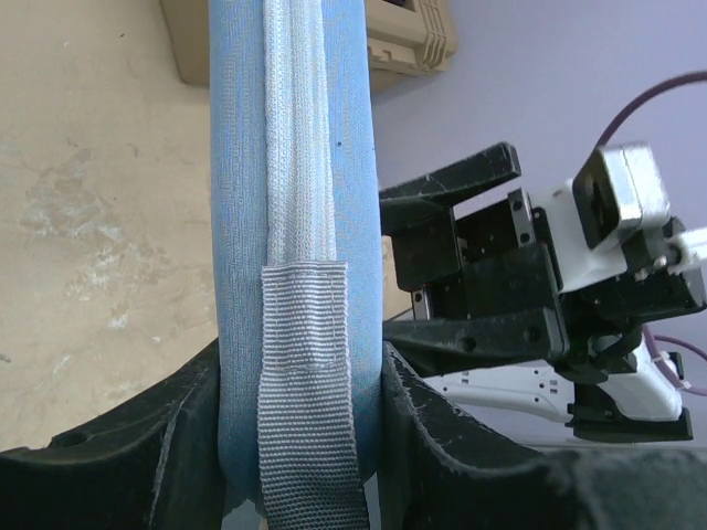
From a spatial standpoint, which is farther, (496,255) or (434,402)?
(496,255)

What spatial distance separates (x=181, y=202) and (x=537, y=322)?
0.487 meters

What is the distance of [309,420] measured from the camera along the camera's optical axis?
0.345 ft

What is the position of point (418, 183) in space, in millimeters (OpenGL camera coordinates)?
(37, 47, -276)

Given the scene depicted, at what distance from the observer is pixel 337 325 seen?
0.109m

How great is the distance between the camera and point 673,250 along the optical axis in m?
0.219

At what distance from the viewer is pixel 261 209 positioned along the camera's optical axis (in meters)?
0.115

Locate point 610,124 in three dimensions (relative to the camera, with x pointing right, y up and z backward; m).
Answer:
(0.373, 0.205, -0.705)

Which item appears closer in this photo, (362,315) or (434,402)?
(434,402)

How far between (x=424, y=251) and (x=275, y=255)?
0.189 metres

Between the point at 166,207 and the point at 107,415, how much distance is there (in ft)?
1.776

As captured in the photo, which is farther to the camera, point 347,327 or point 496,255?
point 496,255

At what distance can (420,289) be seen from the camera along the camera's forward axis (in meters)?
0.297

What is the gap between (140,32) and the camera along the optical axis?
1.973 feet

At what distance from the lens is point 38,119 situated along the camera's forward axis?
19.21 inches

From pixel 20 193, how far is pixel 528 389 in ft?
1.986

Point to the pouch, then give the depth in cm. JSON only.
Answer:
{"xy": [295, 221], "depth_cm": 11.3}

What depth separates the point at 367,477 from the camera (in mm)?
114
